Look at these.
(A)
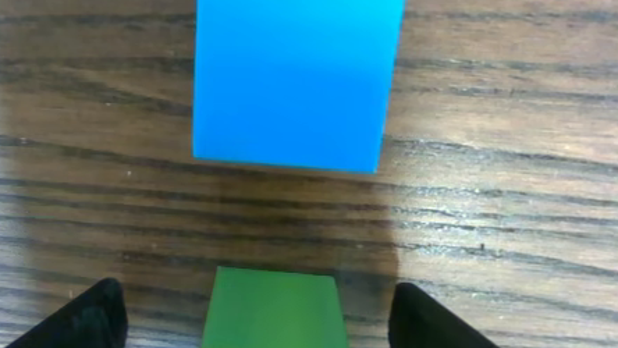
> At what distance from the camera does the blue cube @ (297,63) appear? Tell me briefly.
About 2.3 inches.
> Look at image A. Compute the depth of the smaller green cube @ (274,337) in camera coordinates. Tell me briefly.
Roughly 3.2 inches from the viewpoint.
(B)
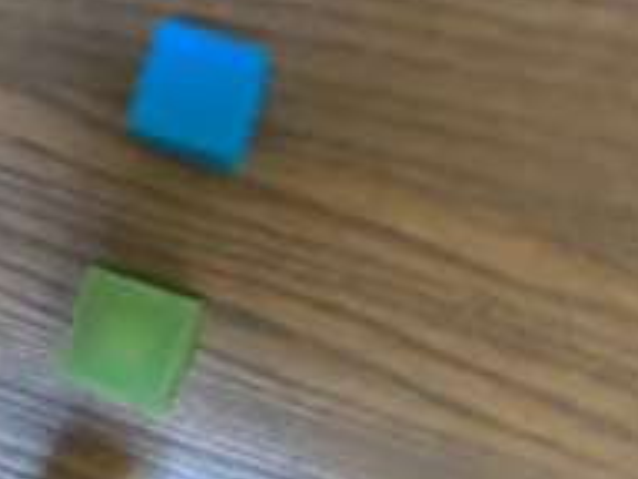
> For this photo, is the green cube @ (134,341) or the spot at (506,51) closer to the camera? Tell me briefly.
I'd say the green cube @ (134,341).
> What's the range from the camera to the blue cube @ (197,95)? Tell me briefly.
Around 9.5 inches.
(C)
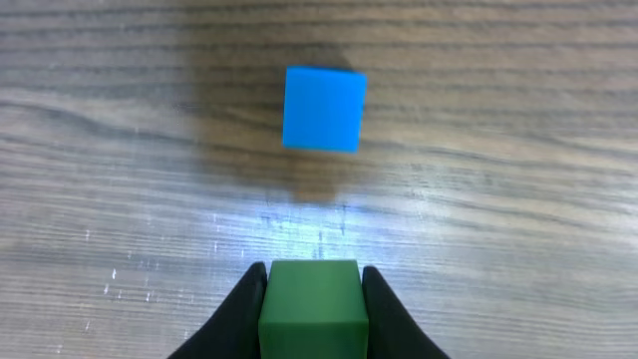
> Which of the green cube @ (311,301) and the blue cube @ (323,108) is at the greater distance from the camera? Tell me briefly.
Probably the blue cube.
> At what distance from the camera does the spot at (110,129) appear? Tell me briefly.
Roughly 5.3 inches from the viewpoint.
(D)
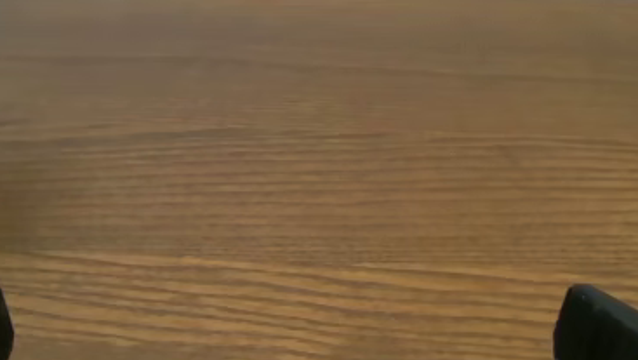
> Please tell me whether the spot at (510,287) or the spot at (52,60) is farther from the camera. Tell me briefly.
The spot at (52,60).
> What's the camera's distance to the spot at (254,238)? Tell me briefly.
Maybe 13.0 inches.
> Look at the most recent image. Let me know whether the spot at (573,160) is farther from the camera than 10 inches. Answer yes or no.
yes
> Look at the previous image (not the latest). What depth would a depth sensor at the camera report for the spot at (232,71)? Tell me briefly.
Estimated at 5.0 inches.
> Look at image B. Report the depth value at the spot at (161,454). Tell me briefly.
Roughly 10.3 inches.
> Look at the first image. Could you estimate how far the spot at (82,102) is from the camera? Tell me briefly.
It's about 3.3 inches away.
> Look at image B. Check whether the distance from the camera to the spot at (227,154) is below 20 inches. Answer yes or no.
yes
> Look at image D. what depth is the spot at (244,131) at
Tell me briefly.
16.0 inches.
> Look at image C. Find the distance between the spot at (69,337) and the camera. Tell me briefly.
6.7 inches or so.
